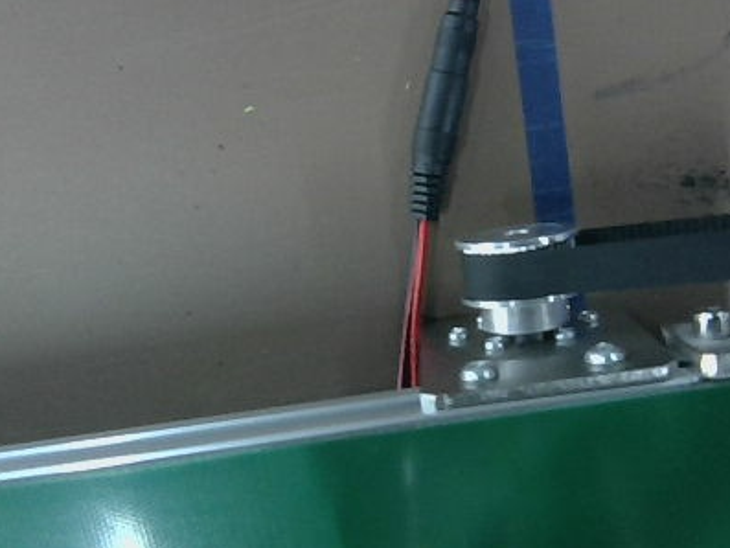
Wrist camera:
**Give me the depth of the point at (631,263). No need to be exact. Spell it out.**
one hundred sixty-nine millimetres

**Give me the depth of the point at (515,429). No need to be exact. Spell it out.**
one hundred fifty-seven millimetres

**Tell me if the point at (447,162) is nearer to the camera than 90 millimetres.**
no

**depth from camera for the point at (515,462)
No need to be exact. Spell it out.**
one hundred fifty-nine millimetres

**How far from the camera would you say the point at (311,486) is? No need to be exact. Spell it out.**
one hundred sixty-two millimetres

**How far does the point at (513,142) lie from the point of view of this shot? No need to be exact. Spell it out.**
two hundred eighteen millimetres

